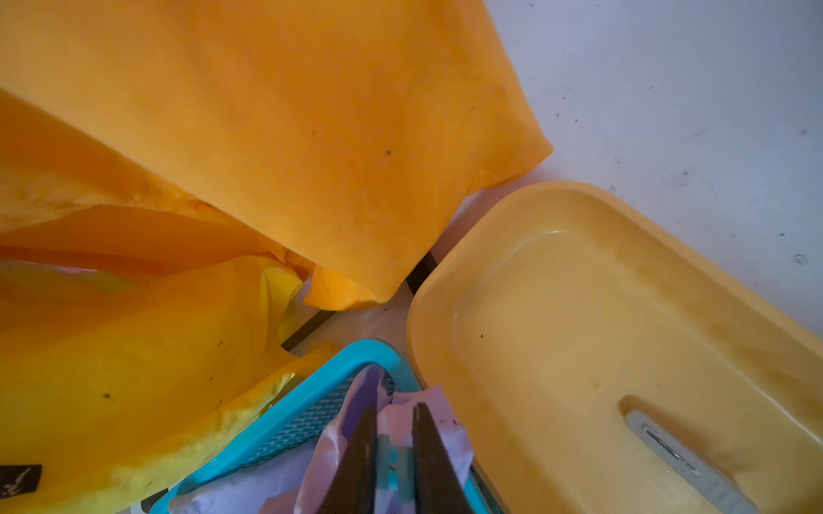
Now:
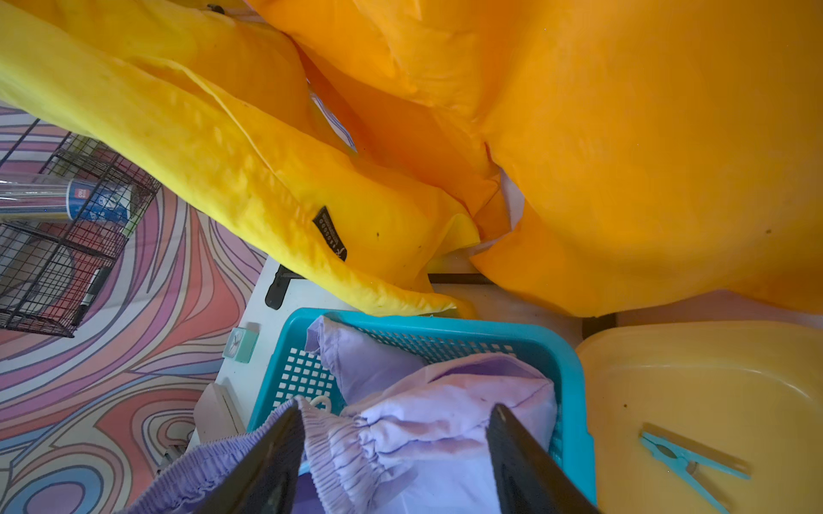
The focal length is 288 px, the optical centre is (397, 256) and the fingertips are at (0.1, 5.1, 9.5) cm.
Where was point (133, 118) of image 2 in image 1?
out of view
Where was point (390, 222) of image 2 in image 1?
[125, 365]
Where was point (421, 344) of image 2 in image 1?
[293, 434]
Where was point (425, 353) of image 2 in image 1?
[308, 434]
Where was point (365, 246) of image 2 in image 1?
[87, 425]
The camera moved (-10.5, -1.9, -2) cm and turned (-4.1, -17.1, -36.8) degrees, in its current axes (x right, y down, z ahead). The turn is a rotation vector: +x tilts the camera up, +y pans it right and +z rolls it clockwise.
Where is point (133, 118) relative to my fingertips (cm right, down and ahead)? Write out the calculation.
In image 1: out of view, so can't triangulate
Depth by eye ≈ 11.2 cm
Right of the camera ≈ -10.3 cm
Down from the camera ≈ -5.0 cm
From the fingertips = (right, down, depth) - fingertips = (-10.3, -5.0, 11.2) - (0.1, 5.1, 9.5) = (-10.4, -10.1, 1.7) cm
If I closed now, would that point be between the fingertips? no
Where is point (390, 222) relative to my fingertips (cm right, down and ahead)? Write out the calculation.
In image 1: (125, 365)
Lens distortion: small
Corrected for the turn = (125, 365) rotated by (4.1, 17.1, 36.8) degrees = (250, 201)
Disparity in x = 250 - 390 = -140 px
Pixels from centre = 250 - 397 = -147 px
Depth = (focal length × move right - pixels from centre × move ahead) / disparity = (288 × (-10.5) - (-147) × (-2)) / (-140) = (-3024 - 294) / (-140) = -3318 / (-140) = 23.7 cm
Right of the camera ≈ -0.6 cm
Down from the camera ≈ -2.6 cm
From the fingertips = (right, down, depth) - fingertips = (-0.6, -2.6, 23.7) - (0.1, 5.1, 9.5) = (-0.7, -7.7, 14.2) cm
If I closed now, would that point be between the fingertips? no
